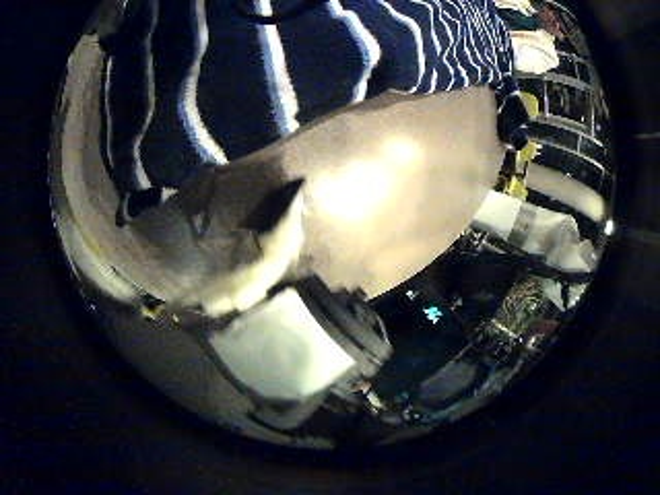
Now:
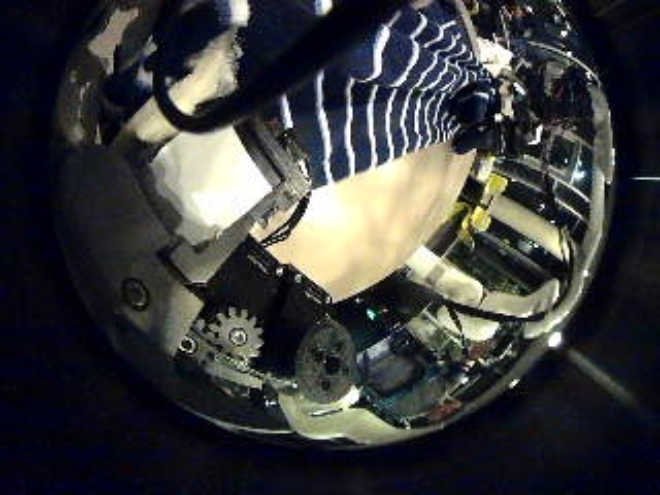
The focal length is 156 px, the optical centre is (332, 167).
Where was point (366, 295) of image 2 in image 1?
[424, 285]
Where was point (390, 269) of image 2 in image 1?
[469, 212]
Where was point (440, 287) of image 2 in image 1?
[532, 241]
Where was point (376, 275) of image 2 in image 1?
[450, 222]
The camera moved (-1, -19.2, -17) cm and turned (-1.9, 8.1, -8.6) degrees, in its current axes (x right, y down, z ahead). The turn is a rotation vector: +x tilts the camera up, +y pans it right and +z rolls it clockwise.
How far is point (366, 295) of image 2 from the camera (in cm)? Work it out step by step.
Match in image 1: (424, 285)
Lens distortion: too large to triangulate
Depth: about 42.3 cm
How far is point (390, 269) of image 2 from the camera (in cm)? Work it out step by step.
Match in image 1: (469, 212)
Lens distortion: too large to triangulate
Depth: about 35.3 cm
